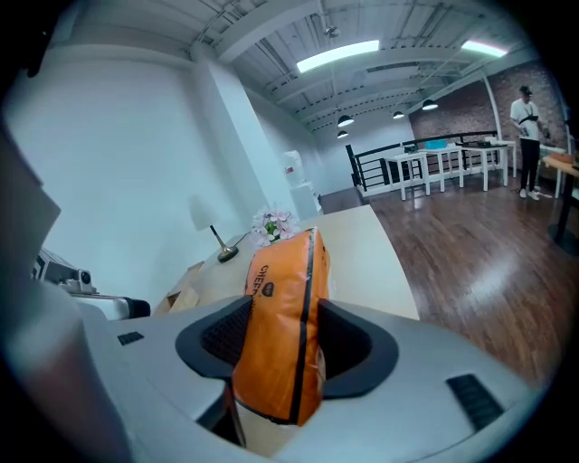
Q: The point at (163, 259) to the tissue pack at (284, 316), how far? No need to be exact.
A: approximately 872 mm
Q: The point at (186, 288) to the point at (212, 285), how far? No need to be exact.
A: approximately 121 mm
Q: The point at (237, 137) to the point at (185, 244), how far? No need to be exact.
A: approximately 935 mm
